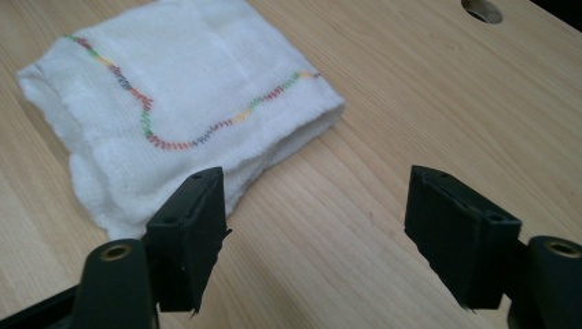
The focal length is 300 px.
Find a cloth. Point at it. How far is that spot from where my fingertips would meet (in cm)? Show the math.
Where the fingertips would meet: pixel (313, 187), depth ≈ 11.2 cm
Cloth: pixel (176, 92), depth ≈ 16.3 cm
Ahead = object depth - fingertip depth = 16.3 - 11.2 = 5.1 cm
Right of the fingertips ≈ -7.1 cm
Down from the fingertips ≈ -4.8 cm
Total distance = √(ahead² + right² + down²) = √(5.1² + (-7.1)² + (-4.8)²) = 10.0 cm
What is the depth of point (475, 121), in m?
0.24
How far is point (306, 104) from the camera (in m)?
0.17
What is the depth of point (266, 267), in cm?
15.4
